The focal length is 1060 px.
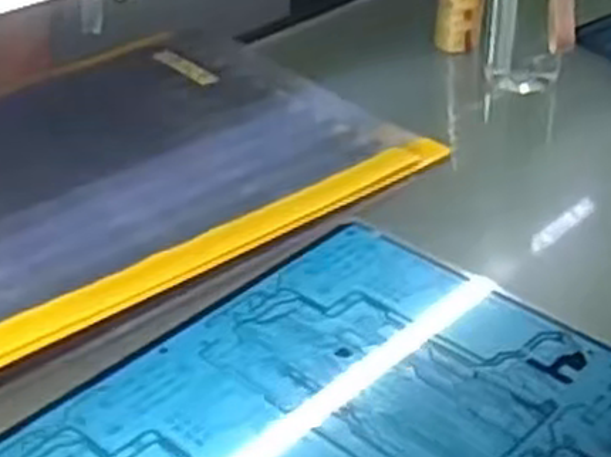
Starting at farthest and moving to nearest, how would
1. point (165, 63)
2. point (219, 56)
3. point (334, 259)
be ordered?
point (219, 56), point (165, 63), point (334, 259)

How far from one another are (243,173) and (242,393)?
0.294 meters

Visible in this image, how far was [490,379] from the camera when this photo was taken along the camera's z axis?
0.732 m

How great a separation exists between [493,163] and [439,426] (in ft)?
1.836

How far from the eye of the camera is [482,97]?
46.19 inches

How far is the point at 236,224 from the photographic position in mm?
895

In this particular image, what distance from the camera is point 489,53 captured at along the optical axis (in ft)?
3.709

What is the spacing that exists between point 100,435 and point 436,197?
0.664 m

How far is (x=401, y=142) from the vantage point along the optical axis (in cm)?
100.6

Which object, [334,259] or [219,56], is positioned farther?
[219,56]

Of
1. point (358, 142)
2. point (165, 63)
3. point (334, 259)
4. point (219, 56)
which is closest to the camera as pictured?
point (334, 259)

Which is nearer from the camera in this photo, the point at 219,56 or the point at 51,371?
the point at 51,371

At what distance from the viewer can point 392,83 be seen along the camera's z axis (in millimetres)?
1275

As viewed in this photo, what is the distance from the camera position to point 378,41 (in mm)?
1269

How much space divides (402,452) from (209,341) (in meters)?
0.175

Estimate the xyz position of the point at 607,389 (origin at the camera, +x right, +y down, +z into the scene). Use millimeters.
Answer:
(210, 112, 724)

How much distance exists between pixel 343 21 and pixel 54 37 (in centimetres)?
59.1

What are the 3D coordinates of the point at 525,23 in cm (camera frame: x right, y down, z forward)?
(22.6, -21.1, 108.2)

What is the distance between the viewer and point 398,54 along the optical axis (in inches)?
49.78

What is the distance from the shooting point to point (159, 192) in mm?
960

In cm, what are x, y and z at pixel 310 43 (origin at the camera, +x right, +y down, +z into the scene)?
(0.6, -22.4, 128.3)

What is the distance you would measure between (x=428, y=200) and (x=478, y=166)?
8.8 centimetres

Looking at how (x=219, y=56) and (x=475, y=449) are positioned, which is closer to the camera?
(x=475, y=449)
